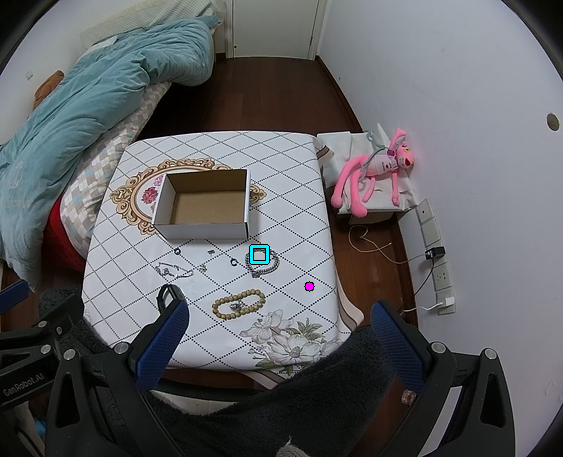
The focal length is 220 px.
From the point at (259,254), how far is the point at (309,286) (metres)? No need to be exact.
0.11 meters
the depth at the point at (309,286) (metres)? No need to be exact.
0.40 meters
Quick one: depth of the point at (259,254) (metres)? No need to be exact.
0.42 meters
